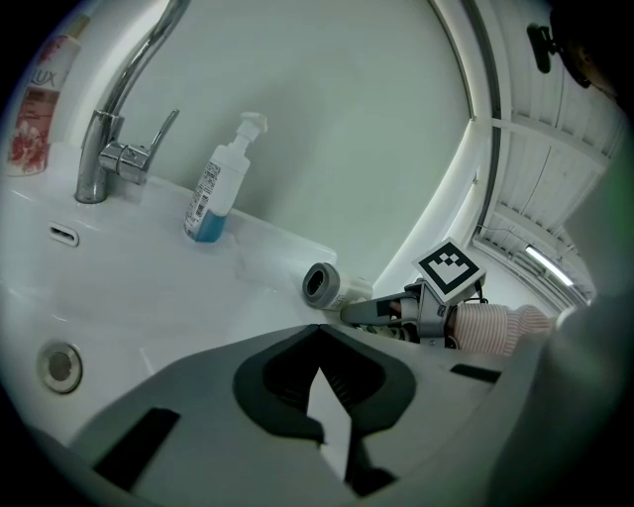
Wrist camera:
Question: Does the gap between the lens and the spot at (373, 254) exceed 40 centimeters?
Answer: Yep

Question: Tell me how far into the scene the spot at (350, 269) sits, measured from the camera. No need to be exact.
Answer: 78 centimeters

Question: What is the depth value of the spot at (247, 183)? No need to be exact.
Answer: 34 centimeters

